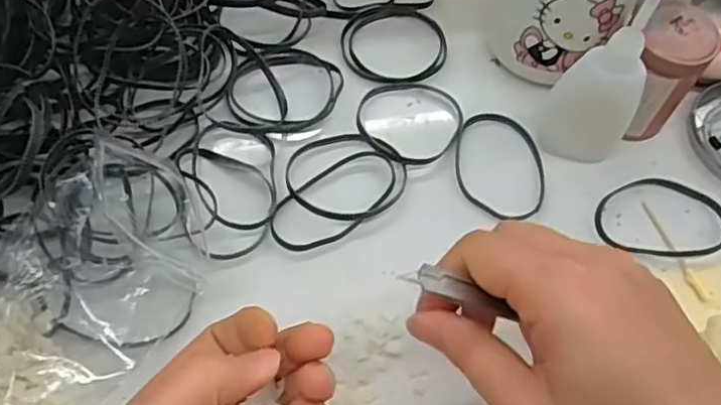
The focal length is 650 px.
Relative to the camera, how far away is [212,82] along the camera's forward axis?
362mm

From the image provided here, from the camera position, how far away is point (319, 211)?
329mm

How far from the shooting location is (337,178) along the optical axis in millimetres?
342

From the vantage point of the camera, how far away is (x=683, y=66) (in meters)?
0.319

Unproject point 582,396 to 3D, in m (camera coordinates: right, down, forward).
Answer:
(0.070, 0.061, 0.203)

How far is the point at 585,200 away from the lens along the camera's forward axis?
1.143 ft

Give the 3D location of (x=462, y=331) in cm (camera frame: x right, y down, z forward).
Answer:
(3.9, 4.9, 24.4)

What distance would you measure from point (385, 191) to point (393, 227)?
20 millimetres

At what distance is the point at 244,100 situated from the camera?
1.213 ft

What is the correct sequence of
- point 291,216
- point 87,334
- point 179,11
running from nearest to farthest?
point 87,334 → point 291,216 → point 179,11

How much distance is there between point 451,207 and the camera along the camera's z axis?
341 millimetres

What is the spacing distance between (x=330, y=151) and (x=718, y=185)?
0.212m

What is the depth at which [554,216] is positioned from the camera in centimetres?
34.1

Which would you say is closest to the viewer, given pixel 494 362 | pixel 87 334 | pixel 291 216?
pixel 494 362

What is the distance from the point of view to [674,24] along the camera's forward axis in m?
0.332

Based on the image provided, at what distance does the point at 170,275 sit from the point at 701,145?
0.984ft

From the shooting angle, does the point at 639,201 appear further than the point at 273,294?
Yes

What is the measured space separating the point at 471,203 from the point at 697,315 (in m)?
0.123

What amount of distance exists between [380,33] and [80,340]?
0.864ft

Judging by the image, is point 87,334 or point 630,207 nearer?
point 87,334

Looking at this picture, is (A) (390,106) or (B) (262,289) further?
(A) (390,106)

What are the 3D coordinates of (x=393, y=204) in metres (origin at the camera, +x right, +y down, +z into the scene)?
(0.017, 0.001, 0.339)

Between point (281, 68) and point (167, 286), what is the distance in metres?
0.155
